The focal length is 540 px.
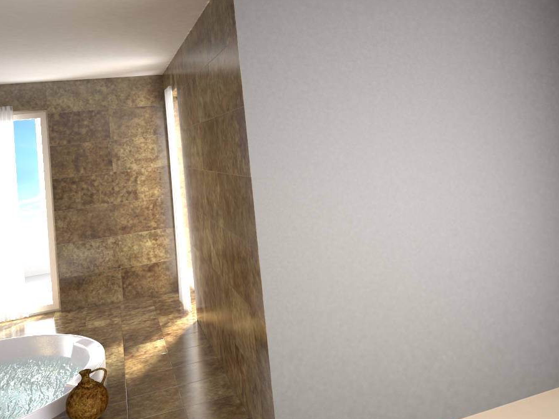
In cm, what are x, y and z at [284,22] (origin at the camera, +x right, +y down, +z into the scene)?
(2, -97, 270)

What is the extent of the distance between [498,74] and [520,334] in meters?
1.51

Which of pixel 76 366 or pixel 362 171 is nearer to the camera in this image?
pixel 362 171

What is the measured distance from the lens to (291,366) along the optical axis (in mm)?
2875

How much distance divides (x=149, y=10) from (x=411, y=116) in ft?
5.78

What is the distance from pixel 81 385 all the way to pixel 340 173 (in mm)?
1917

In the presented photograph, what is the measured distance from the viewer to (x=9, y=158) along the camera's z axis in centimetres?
582

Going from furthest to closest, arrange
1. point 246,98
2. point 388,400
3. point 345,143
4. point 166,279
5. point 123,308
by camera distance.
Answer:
point 166,279 → point 123,308 → point 388,400 → point 345,143 → point 246,98

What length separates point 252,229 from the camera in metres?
2.84

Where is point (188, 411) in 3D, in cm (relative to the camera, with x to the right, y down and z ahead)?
(-55, 121, 366)

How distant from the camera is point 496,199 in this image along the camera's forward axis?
3.17 meters

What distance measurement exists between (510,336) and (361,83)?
1681 millimetres

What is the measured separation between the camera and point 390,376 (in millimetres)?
3046

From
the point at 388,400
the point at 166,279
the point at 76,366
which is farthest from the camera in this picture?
the point at 166,279

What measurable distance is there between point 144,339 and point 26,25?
2865mm

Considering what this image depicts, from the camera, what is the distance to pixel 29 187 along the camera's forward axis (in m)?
20.7

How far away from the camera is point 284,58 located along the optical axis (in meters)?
2.71

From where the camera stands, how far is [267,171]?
274 centimetres

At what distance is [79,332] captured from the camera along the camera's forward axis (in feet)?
16.5

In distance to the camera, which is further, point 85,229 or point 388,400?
point 85,229

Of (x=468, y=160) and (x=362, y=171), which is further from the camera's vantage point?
(x=468, y=160)

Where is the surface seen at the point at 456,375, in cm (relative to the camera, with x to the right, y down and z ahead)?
(96, 88, 317)

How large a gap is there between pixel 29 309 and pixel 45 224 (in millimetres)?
2555
